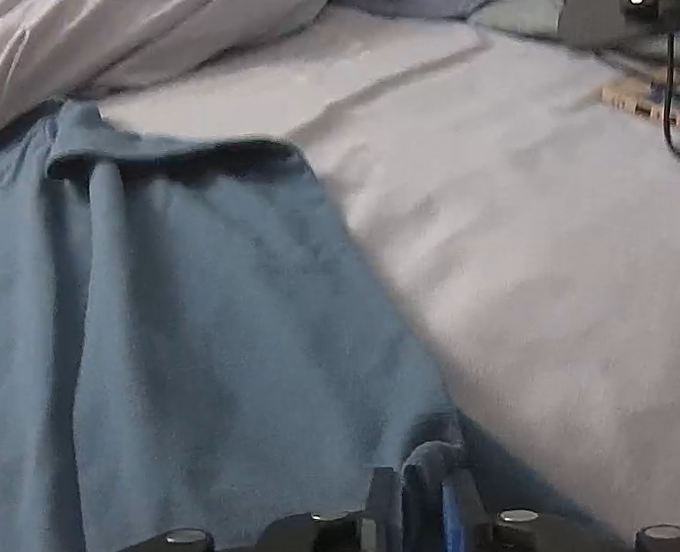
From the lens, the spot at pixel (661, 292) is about 24.1cm away.
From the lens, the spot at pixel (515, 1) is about 54.6cm away.
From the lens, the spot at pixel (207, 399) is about 22.1cm away.
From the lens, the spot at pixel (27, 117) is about 56.6cm away.
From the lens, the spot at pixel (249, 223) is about 31.8cm away.
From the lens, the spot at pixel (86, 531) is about 18.4cm away.
